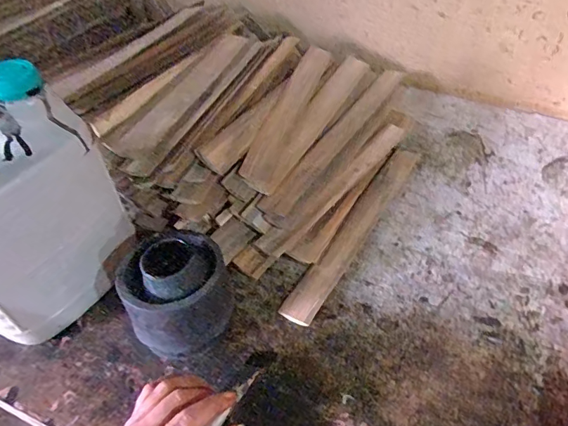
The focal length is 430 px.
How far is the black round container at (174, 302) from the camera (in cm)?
46.4
